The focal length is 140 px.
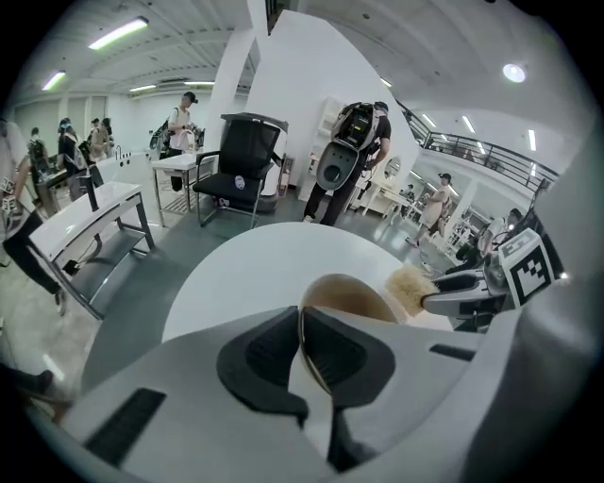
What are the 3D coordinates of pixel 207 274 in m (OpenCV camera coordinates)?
(-0.124, 0.047, 0.165)

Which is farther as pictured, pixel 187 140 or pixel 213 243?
pixel 187 140

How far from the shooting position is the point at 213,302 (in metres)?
0.14

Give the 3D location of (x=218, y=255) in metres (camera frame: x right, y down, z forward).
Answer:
(-0.123, 0.024, 0.194)

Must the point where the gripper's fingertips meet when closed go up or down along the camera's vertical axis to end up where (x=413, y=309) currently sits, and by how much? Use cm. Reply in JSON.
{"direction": "down", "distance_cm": 6.4}

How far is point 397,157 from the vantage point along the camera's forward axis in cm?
275.2

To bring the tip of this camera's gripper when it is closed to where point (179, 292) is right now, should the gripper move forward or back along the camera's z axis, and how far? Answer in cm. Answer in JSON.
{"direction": "forward", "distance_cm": 2.1}

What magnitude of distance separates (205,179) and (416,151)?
451.1 cm

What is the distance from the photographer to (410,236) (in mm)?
3088

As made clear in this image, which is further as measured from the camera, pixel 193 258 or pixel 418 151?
pixel 418 151

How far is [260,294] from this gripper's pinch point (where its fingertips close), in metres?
0.09

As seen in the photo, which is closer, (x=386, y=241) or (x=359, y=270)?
(x=359, y=270)

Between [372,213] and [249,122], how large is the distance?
344.3 cm

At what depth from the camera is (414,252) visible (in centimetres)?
243.5

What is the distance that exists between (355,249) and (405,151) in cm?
402.4

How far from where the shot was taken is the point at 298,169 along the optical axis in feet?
8.84

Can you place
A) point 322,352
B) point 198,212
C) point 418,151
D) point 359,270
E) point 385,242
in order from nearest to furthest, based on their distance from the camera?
1. point 322,352
2. point 359,270
3. point 198,212
4. point 385,242
5. point 418,151

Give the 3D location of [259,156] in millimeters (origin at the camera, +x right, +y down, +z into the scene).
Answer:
(-373, -741, 1136)

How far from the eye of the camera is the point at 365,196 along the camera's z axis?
3023 millimetres

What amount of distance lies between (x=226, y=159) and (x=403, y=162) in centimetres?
388.8

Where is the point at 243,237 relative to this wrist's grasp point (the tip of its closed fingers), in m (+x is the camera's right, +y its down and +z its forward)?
(-0.111, -0.056, 0.132)

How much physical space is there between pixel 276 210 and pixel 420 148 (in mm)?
6023

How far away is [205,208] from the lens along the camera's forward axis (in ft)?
4.74

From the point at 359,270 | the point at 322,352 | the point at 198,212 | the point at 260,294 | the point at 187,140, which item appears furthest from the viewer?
the point at 187,140

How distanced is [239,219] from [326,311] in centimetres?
158.7

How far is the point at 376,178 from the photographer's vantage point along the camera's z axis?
300.6 cm

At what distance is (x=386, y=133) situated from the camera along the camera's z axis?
1058 mm
